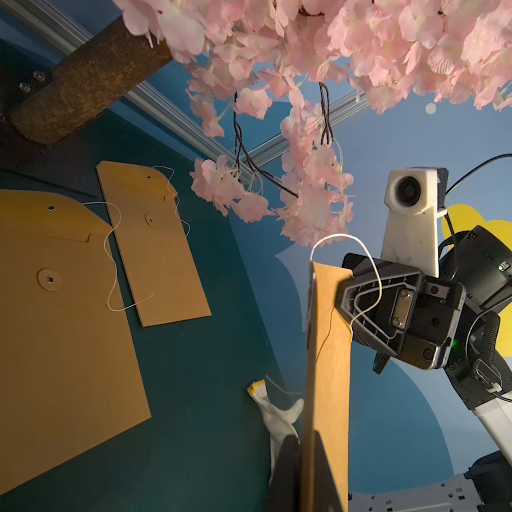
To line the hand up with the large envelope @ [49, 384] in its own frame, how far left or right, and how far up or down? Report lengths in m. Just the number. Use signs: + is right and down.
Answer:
[-0.236, 0.130]
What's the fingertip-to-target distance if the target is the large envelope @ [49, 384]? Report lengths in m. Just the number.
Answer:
0.305
